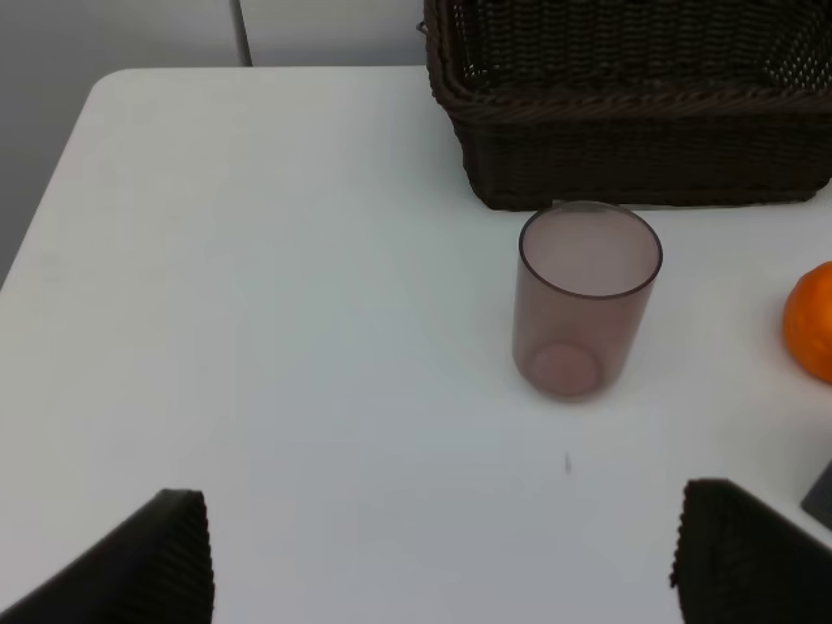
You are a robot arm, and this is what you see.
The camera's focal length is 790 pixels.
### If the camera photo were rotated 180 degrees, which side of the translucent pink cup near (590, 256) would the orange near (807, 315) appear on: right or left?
left

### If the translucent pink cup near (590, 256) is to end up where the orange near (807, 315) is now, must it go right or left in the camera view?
right

